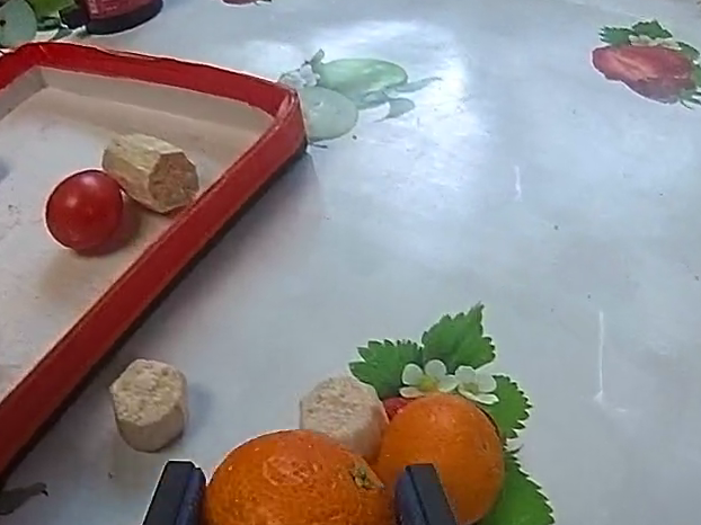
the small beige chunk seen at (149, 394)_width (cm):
2
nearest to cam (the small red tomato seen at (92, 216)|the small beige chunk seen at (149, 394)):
small beige chunk
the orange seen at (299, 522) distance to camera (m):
0.10
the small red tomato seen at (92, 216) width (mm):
34
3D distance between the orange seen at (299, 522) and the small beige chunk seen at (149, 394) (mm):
112
